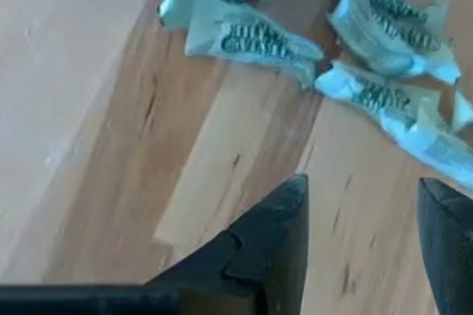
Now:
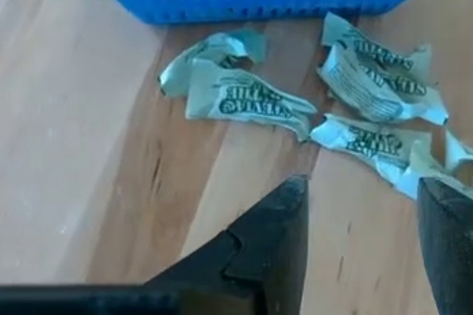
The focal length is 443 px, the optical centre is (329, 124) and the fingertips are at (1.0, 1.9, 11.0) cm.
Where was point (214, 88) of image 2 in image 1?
[217, 24]
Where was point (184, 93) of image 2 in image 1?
[184, 26]
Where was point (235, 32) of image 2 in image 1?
out of view
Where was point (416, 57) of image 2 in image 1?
[431, 11]
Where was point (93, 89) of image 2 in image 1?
[86, 14]
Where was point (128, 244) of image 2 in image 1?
[117, 182]
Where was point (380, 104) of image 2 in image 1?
[391, 56]
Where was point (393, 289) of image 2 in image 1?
[388, 246]
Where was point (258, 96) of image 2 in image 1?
[263, 36]
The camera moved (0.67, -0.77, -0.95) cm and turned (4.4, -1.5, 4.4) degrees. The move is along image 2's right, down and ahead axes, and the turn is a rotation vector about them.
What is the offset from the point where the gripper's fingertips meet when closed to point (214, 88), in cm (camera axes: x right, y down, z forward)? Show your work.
Same point in image 1: (217, 24)
Lens distortion: small
Corrected for the turn = (217, 24) rotated by (-4.4, 1.5, -4.4) degrees = (225, 68)
Parallax in y = 68 − 88 = -20 px
Pixels from centre = 68 − 124 = -56 px
Depth = (focal length × move down − pixels from centre × move ahead) ÷ parallax = (443 × (-0.77) − (-56) × (-0.95)) ÷ (-20) = (-341.11 − 53.2) ÷ (-20) = -394.31 ÷ (-20) = 19.7 cm
Right of the camera = (x − centre x) × depth ÷ focal length = (214 − 329) × 19.7 ÷ 443 = -5.1 cm
Down from the camera = (y − centre y) × depth ÷ focal length = (88 − 124) × 19.7 ÷ 443 = -1.6 cm
Offset = (right, down, depth) − fingertips = (-5.1, -1.6, 19.7) − (1.0, 1.9, 11.0) = (-6.1, -3.5, 8.7) cm
Would the fingertips close on that exact spot? no
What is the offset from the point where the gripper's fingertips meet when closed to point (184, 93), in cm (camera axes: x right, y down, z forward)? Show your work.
Same point in image 1: (184, 26)
Lens distortion: small
Corrected for the turn = (184, 26) rotated by (-4.4, 1.5, -4.4) degrees = (193, 72)
Parallax in y = 72 − 93 = -21 px
Pixels from centre = 72 − 124 = -52 px
Depth = (focal length × move down − pixels from centre × move ahead) ÷ parallax = (443 × (-0.77) − (-52) × (-0.95)) ÷ (-21) = (-341.11 − 49.4) ÷ (-21) = -390.51 ÷ (-21) = 18.6 cm
Right of the camera = (x − centre x) × depth ÷ focal length = (184 − 329) × 18.6 ÷ 443 = -6.1 cm
Down from the camera = (y − centre y) × depth ÷ focal length = (93 − 124) × 18.6 ÷ 443 = -1.3 cm
Offset = (right, down, depth) − fingertips = (-6.1, -1.3, 18.6) − (1.0, 1.9, 11.0) = (-7.1, -3.2, 7.6) cm
Would the fingertips close on that exact spot? no
